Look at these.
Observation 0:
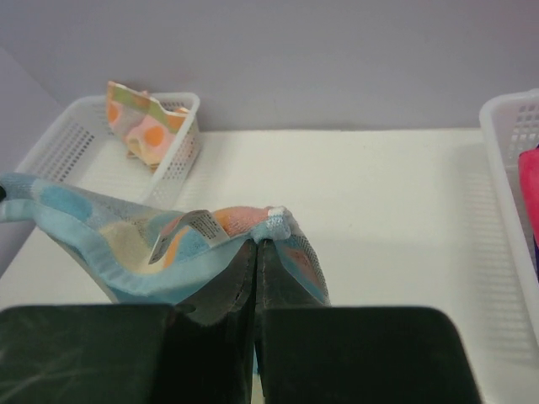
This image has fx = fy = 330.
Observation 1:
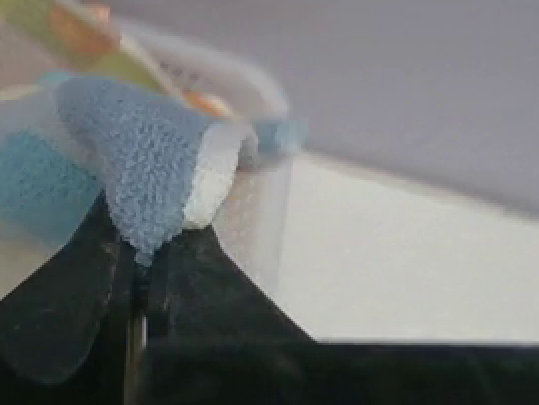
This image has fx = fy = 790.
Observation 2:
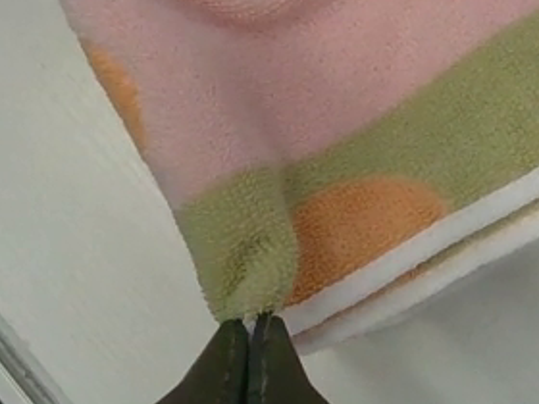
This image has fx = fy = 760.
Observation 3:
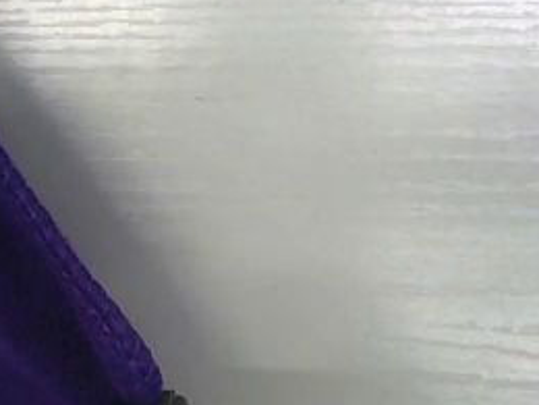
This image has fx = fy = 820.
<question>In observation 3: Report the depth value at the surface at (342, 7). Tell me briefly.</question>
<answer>It's about 0.152 m away.</answer>
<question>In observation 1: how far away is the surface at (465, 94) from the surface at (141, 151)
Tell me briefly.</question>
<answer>Looks like 0.430 m.</answer>
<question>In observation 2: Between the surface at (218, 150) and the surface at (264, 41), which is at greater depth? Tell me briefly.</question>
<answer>The surface at (264, 41) is further away.</answer>
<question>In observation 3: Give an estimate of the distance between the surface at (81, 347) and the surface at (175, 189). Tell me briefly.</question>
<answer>Approximately 0.035 m.</answer>
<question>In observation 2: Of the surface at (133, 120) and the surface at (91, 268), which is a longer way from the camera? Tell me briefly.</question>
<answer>The surface at (91, 268) is deeper.</answer>
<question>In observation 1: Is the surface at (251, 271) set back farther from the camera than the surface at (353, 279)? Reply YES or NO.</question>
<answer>NO</answer>
